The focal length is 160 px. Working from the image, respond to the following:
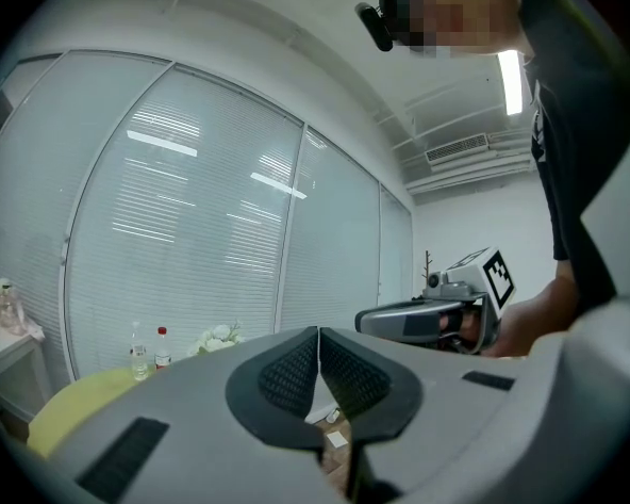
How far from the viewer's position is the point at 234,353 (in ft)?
0.22

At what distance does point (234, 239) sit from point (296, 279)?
0.43 metres

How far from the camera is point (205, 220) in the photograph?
691 millimetres

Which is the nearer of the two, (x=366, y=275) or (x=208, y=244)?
(x=208, y=244)

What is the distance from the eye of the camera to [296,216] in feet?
3.29

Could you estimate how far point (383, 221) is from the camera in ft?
5.61

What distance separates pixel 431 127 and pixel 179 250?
3260 mm

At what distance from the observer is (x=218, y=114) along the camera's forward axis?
0.71 metres

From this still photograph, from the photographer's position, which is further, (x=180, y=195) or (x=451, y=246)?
(x=451, y=246)

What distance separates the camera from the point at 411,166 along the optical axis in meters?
2.37

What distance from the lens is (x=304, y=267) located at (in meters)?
1.01

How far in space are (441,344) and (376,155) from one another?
2.23 meters

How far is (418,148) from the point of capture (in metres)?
2.08

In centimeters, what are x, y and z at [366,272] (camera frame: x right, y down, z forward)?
(47.1, 18.7, 142.3)

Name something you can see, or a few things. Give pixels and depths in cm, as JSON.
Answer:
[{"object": "flowers", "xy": [218, 338], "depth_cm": 35.4}]

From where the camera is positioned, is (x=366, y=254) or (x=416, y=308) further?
(x=366, y=254)

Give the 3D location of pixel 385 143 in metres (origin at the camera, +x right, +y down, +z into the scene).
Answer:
(1.086, -1.669, 2.058)

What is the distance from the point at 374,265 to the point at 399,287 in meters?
0.67
